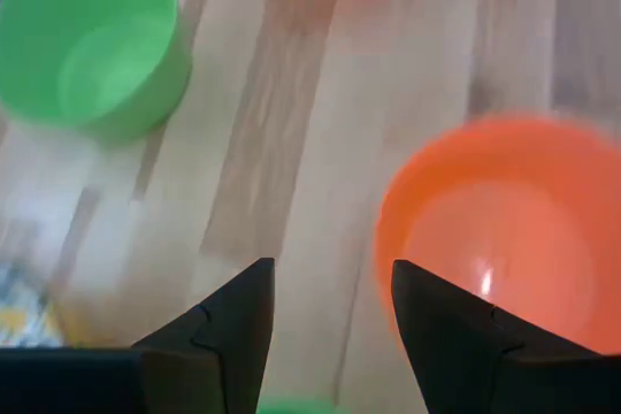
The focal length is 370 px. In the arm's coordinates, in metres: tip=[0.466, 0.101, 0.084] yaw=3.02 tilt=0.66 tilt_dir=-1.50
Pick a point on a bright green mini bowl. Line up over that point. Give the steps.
Bright green mini bowl: pixel (87, 59)
Where the gripper would land: (349, 294)
Error right in the image ≈ -0.173 m
Error up in the image ≈ 0.158 m
Image right, in the arm's axes = (cos(yaw), sin(yaw)) = (cos(3.02), sin(3.02)) = (-0.993, 0.121)
Image up, in the arm's axes = (-sin(yaw), cos(yaw)) = (-0.121, -0.993)
Move = error right × image right + error up × image up = -0.173 × (-0.993, 0.121) + 0.158 × (-0.121, -0.993) = (0.153, -0.178) m
Goal = tip + move = (0.466, 0.101) + (0.153, -0.178) = (0.619, -0.077) m
Distance to move = √(0.153² + (-0.178)²) = 0.235 m
Lined up to begin with (within 0.02 m)? 0.235 ≥ 0.02, so no
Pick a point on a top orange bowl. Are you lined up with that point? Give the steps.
Top orange bowl: pixel (522, 211)
Where the gripper would land: (349, 294)
Error right in the image ≈ 0.088 m
Error up in the image ≈ 0.040 m
Image right, in the arm's axes = (cos(yaw), sin(yaw)) = (cos(3.02), sin(3.02)) = (-0.993, 0.121)
Image up, in the arm's axes = (-sin(yaw), cos(yaw)) = (-0.121, -0.993)
Move = error right × image right + error up × image up = 0.088 × (-0.993, 0.121) + 0.040 × (-0.121, -0.993) = (-0.092, -0.029) m
Goal = tip + move = (0.466, 0.101) + (-0.092, -0.029) = (0.374, 0.072) m
Distance to move = √((-0.092)² + (-0.029)²) = 0.096 m
Lined up (within 0.02 m)? 0.096 ≥ 0.02, so no
